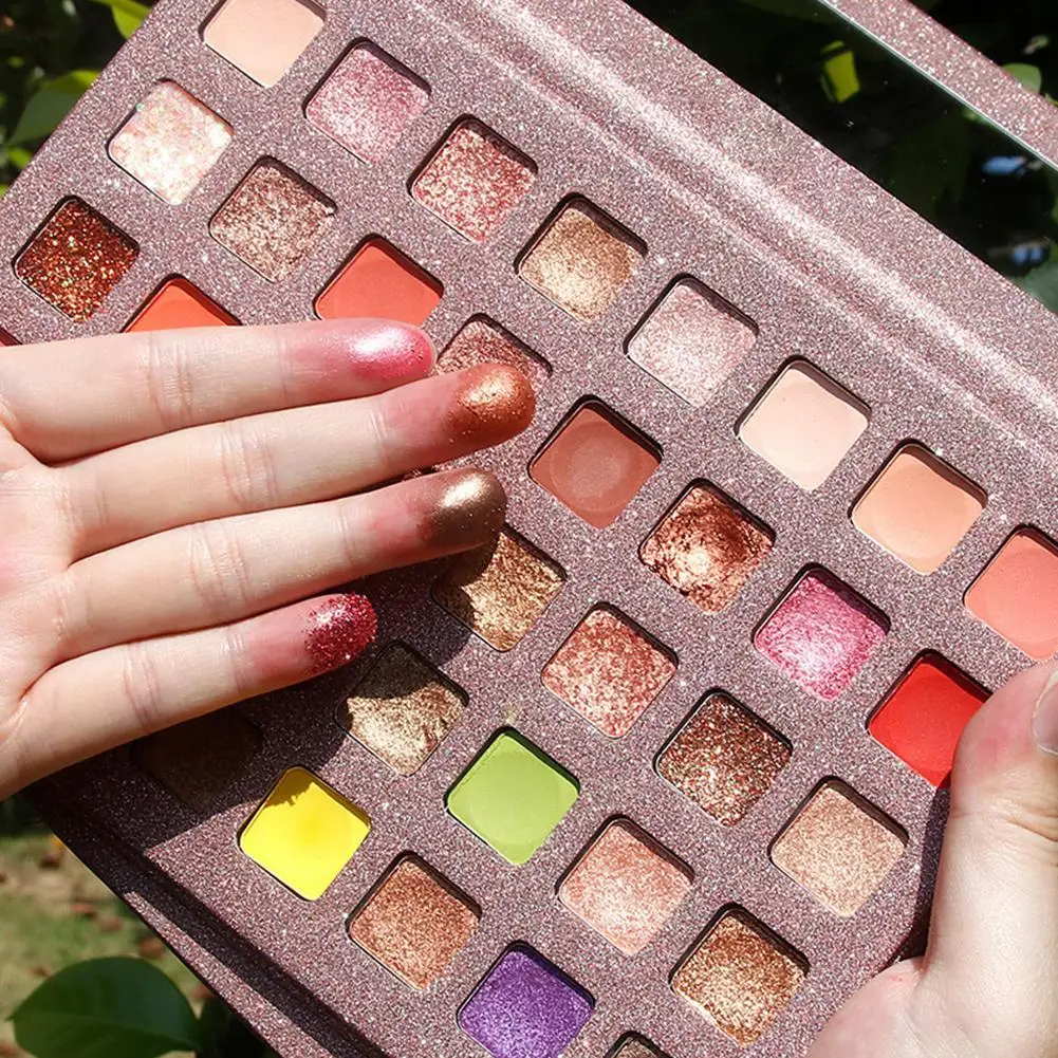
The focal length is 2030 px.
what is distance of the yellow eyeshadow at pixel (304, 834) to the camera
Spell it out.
thirty-four centimetres
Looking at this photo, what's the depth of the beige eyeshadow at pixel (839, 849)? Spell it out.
thirty-three centimetres
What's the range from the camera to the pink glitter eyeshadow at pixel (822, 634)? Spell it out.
thirty-three centimetres
